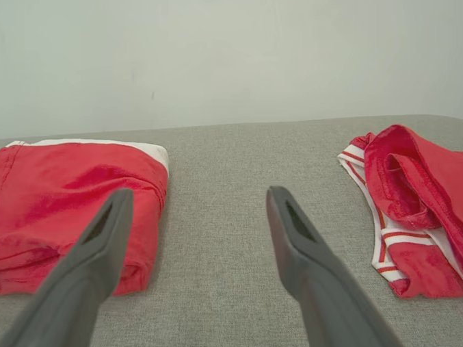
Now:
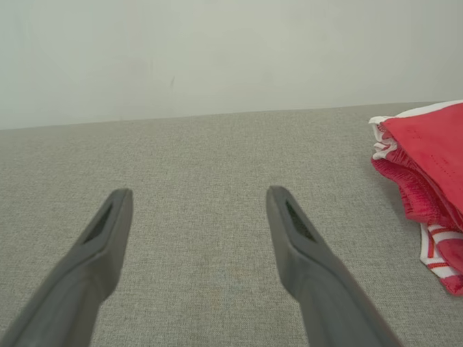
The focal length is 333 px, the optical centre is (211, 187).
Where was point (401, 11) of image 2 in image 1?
[372, 28]
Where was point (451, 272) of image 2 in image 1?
[399, 276]
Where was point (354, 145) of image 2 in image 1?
[320, 156]
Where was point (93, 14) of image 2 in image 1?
[75, 28]
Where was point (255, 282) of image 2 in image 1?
[213, 286]
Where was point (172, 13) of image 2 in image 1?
[152, 28]
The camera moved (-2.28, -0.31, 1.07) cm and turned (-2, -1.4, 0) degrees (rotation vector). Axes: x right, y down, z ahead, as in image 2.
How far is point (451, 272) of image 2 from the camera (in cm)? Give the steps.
Match in image 1: (399, 276)
Lens distortion: too large to triangulate
Estimated depth ≈ 21.3 cm
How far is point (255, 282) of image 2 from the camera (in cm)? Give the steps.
Match in image 1: (213, 286)
Lens distortion: small
Corrected for the turn = (213, 286) rotated by (2, 1.4, 0) degrees = (221, 274)
Shift in x = 221 - 255 = -34 px
Pixels from centre = 221 - 211 = 10 px
Depth = (focal length · move right - pixels from centre · move ahead) / shift = (333 · (-2.28) - 10 · 1.07) / (-34) = (-759.24 - 10.7) / (-34) = -769.94 / (-34) = 22.6 cm
